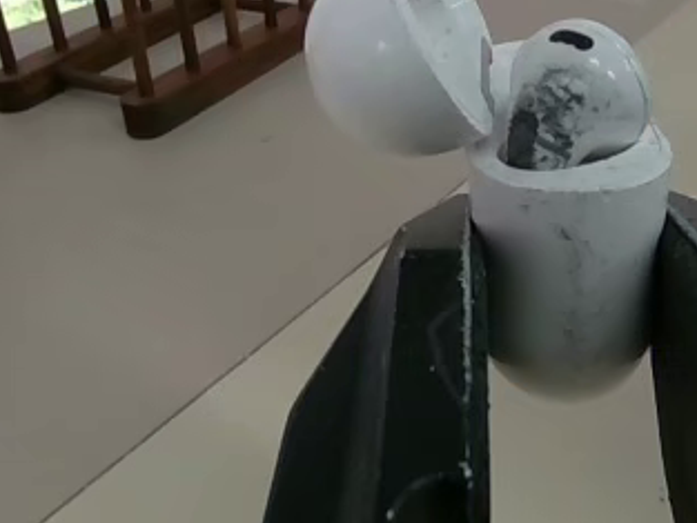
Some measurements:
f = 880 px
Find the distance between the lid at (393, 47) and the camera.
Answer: about 78 mm
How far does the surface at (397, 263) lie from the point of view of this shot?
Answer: about 80 mm
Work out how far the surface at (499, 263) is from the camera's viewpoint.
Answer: about 85 mm
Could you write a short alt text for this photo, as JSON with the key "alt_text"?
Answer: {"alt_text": "A black gripper holds a scuffed white earbud case above a pale tiled floor, with dark wooden railings in the background."}
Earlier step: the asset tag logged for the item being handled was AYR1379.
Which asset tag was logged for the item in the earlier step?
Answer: The asset tag logged was AYR1379.
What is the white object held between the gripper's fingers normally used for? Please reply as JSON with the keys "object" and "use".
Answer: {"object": "earbud case", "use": "storing and charging wireless earbuds"}
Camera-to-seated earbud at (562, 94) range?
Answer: about 81 mm
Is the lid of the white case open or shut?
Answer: Open
